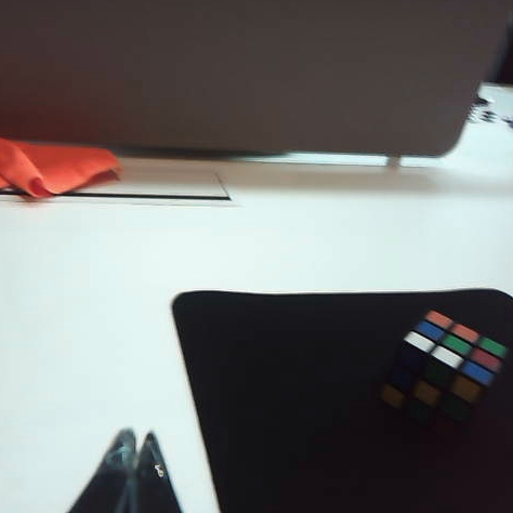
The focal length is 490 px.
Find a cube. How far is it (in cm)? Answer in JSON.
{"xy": [447, 366], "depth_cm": 33.1}
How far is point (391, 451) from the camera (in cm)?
33.6
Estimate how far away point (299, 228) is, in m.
0.61
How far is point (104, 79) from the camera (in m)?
0.66
